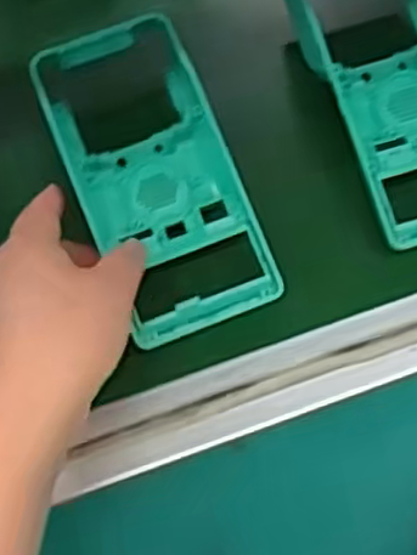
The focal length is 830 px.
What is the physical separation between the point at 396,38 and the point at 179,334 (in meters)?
0.24

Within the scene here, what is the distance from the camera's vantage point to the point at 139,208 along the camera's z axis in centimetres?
44.1

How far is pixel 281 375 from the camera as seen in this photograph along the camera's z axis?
400 millimetres

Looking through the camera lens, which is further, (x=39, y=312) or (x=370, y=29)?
(x=370, y=29)

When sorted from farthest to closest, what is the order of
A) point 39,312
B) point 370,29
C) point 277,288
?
point 370,29 > point 277,288 > point 39,312

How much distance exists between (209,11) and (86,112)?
0.10 m

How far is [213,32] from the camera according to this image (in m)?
0.52

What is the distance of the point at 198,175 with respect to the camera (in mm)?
450

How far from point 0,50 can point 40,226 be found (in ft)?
0.66

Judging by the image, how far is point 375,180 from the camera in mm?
430

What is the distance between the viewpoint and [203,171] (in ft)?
1.48

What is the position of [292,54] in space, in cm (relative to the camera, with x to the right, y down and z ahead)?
(5.1, -13.6, 50.4)

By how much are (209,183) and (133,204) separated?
0.141 ft

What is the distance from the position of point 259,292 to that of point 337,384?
62 mm

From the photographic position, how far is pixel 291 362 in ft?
1.33

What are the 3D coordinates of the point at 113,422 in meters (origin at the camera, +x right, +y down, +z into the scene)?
(-0.045, 0.069, 0.397)

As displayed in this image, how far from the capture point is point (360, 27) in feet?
1.71

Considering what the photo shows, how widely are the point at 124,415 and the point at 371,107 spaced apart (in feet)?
0.70

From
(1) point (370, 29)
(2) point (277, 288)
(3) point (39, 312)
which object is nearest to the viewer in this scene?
(3) point (39, 312)

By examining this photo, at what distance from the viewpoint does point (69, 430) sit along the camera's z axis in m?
0.33

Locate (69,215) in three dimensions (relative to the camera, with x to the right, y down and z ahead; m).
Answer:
(-0.070, -0.032, 0.423)

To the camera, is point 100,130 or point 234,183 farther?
point 100,130

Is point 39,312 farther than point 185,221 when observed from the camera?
No
